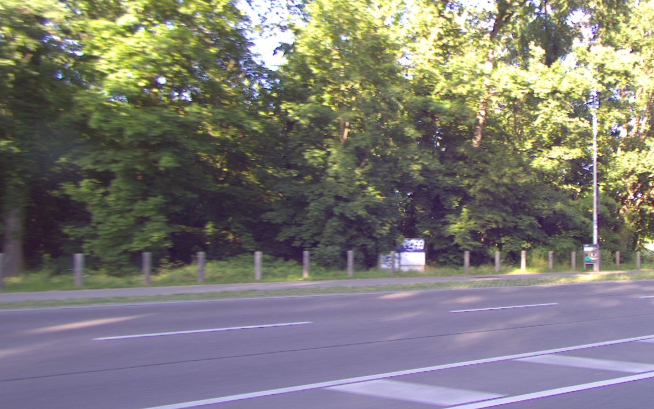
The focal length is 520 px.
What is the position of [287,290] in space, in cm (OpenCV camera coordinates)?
(-87, 186, 1173)

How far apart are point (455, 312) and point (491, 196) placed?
14.8m

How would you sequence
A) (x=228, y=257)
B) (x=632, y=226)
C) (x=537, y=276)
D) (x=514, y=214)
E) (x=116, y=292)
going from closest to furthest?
(x=116, y=292) < (x=537, y=276) < (x=228, y=257) < (x=514, y=214) < (x=632, y=226)

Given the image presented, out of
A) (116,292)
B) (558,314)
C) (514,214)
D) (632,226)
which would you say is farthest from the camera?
(632,226)

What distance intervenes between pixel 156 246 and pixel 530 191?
16.9 metres

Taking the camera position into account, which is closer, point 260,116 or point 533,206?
point 260,116

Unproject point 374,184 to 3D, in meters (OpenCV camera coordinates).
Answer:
(1.87, -0.77, 20.36)

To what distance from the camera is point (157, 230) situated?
16960 millimetres

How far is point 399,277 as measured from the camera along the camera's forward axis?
15.5 metres

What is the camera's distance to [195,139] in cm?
1734

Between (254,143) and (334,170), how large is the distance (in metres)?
3.50

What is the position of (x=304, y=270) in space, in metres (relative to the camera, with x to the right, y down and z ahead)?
(-0.69, 2.10, 17.30)

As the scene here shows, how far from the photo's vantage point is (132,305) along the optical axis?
9513 millimetres

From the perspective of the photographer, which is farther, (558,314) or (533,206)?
(533,206)

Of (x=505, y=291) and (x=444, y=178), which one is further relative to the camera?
(x=444, y=178)

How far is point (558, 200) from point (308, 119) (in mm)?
12137

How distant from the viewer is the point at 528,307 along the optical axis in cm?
946

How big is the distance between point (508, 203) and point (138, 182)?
54.9 ft

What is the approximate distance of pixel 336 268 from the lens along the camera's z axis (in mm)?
18776

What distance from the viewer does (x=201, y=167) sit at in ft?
65.1

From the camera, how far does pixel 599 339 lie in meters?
6.74

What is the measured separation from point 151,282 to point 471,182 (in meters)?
13.9

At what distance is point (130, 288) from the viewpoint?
12.9 metres
